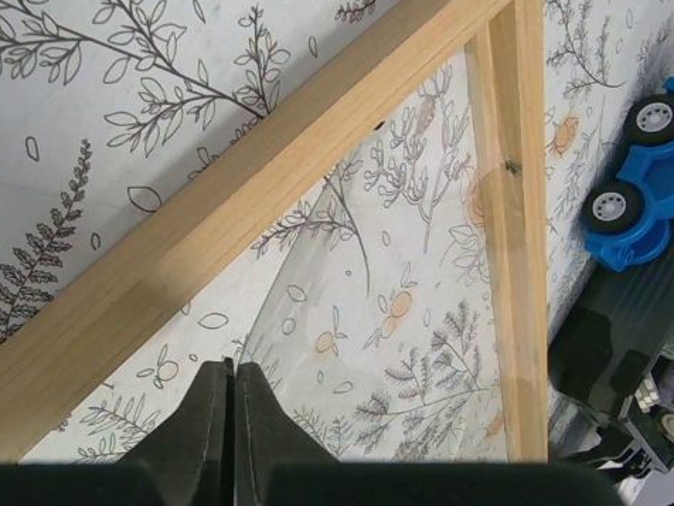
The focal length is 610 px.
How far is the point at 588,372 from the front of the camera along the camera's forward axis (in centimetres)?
36.8

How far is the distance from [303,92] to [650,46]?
0.241 m

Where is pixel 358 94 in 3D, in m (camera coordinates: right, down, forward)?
(0.005, -0.041, 0.164)

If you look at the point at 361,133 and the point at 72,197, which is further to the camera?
the point at 361,133

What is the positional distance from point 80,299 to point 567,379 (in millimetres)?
319

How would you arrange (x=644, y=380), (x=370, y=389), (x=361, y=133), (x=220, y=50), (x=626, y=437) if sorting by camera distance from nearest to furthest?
(x=220, y=50) < (x=361, y=133) < (x=370, y=389) < (x=644, y=380) < (x=626, y=437)

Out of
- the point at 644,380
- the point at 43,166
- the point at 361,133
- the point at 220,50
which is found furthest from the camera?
the point at 644,380

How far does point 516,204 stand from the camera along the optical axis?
0.263 m

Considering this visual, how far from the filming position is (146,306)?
13.7 cm

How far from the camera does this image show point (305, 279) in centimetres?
19.2

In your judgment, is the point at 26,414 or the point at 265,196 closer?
the point at 26,414

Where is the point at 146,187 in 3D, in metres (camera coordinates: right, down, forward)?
(-0.044, -0.015, 0.137)

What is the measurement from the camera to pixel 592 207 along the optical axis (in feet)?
1.109

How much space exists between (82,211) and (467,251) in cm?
17.6

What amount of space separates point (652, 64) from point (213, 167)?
0.908 ft

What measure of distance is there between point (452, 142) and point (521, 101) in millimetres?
28

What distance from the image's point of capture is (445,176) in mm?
231

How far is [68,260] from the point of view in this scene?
128 mm

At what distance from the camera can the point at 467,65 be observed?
217 mm

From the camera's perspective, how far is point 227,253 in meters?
0.149

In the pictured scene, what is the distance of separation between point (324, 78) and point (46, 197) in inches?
3.11

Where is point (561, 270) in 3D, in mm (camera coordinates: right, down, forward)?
(121, 10, 355)

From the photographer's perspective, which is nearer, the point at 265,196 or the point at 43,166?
the point at 43,166
